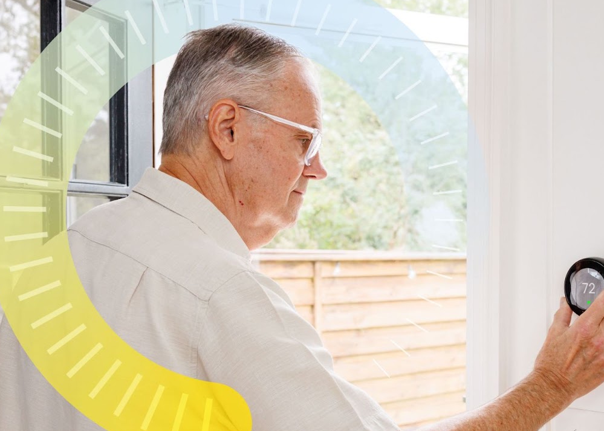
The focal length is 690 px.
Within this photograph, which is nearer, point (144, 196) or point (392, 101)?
point (144, 196)

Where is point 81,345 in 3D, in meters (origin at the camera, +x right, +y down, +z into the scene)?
(-0.28, 0.17, 0.87)

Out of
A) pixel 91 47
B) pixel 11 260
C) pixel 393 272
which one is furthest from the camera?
pixel 393 272

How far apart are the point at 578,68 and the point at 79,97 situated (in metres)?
0.98

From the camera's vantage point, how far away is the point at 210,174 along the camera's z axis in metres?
0.94

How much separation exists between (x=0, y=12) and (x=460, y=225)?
953 mm

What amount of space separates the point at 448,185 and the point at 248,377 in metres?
0.54

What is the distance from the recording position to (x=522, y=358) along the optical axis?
3.59 ft

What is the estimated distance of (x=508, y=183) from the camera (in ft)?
3.64

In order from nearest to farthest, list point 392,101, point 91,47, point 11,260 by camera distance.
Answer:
1. point 392,101
2. point 11,260
3. point 91,47

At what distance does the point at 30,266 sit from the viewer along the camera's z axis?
0.99 metres

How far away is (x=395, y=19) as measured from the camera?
1.05 metres

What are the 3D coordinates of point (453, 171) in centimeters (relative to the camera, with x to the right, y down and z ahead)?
(24, -7, 114)

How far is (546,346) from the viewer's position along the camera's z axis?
0.96 metres

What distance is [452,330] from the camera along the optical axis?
302 centimetres

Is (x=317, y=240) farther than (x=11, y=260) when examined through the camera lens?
Yes

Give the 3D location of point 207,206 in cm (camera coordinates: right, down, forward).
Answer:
(-12, -1, 90)

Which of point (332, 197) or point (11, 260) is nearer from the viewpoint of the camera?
point (11, 260)

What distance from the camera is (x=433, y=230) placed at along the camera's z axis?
1.15 m

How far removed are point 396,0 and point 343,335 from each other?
8.93 feet

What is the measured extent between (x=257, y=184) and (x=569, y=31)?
0.51 metres

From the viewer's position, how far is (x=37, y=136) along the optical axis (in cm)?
139

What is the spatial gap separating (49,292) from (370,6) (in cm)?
64
